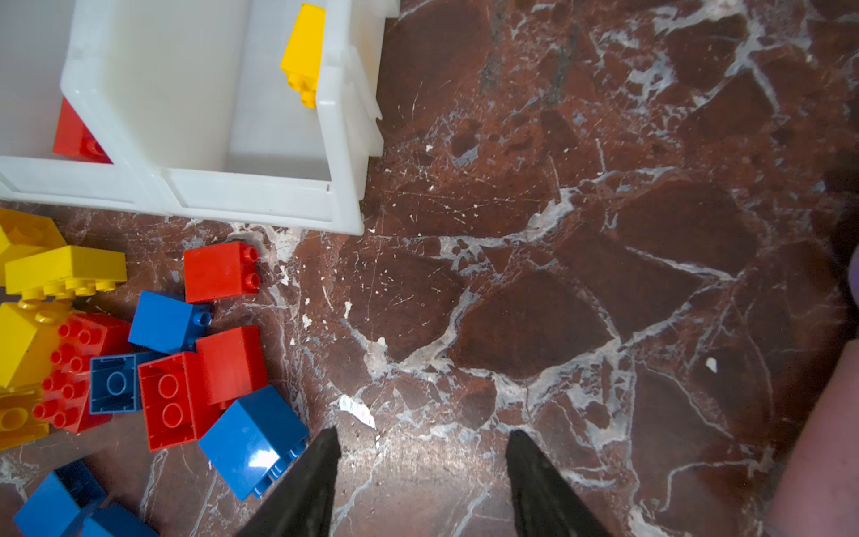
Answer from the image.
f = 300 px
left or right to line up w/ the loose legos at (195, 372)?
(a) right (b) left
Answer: (b) left
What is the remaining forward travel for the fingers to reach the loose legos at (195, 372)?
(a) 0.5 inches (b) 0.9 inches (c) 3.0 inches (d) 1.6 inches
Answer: (c) 3.0 inches
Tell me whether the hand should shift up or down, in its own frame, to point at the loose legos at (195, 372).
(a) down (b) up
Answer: (a) down
